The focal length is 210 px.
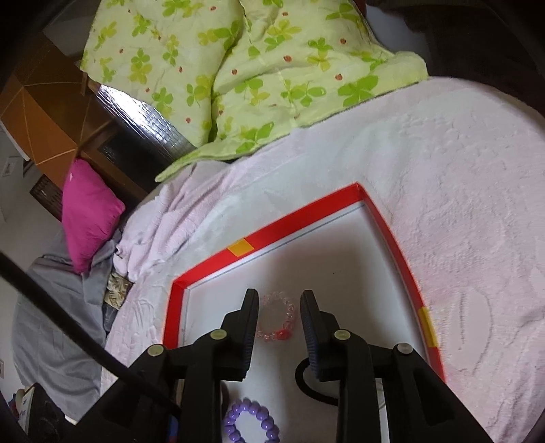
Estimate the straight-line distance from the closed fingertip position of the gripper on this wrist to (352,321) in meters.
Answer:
0.059

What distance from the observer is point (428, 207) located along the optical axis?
14.7 cm

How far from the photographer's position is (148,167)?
30.81 inches

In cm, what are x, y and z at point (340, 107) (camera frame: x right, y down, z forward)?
(12.2, -25.1, 32.5)

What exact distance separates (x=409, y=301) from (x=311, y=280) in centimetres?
8.4

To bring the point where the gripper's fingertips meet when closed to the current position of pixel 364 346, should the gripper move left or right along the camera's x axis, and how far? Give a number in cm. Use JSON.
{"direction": "right", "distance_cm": 3.3}

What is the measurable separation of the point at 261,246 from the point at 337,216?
0.274 ft

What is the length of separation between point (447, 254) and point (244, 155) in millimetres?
434

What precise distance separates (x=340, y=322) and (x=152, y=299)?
37.0 cm

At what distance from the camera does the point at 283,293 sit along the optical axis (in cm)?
18.3

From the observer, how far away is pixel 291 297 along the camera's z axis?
0.176 meters

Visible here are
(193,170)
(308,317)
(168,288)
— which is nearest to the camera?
(308,317)

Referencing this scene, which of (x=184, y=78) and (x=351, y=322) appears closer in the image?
(x=351, y=322)

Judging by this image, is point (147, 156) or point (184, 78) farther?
point (147, 156)

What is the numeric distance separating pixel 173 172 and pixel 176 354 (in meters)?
0.576

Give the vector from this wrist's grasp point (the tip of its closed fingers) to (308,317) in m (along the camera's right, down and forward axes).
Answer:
(0.014, 0.000, -0.035)

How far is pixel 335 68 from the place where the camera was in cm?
37.0

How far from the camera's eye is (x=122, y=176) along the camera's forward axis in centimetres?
65.3

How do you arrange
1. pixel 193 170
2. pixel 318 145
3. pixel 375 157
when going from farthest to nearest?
pixel 193 170 > pixel 318 145 > pixel 375 157

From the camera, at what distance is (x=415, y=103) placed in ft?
0.747

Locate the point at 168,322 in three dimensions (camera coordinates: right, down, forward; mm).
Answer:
(-139, 106, 230)

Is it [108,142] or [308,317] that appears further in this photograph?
[108,142]

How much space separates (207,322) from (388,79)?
50.2cm

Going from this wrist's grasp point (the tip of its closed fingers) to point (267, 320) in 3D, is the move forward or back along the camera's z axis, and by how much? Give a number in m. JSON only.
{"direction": "forward", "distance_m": 0.048}

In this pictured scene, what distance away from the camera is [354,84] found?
30.8cm

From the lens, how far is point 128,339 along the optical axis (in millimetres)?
336

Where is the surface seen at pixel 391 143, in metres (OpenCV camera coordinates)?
(0.144, -0.121, 0.213)
